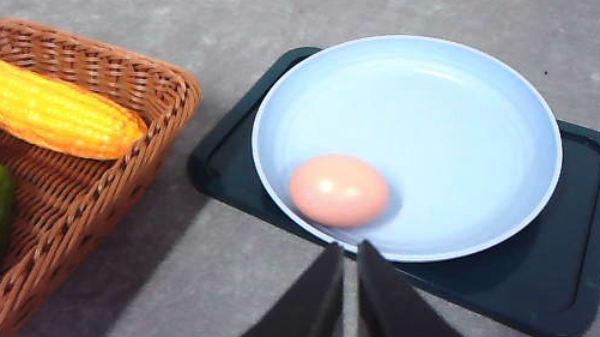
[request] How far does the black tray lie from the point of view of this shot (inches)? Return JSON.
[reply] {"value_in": 12.0}
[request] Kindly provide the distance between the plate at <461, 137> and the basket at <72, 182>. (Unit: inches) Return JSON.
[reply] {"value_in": 10.2}
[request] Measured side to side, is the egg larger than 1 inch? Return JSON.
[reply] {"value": true}
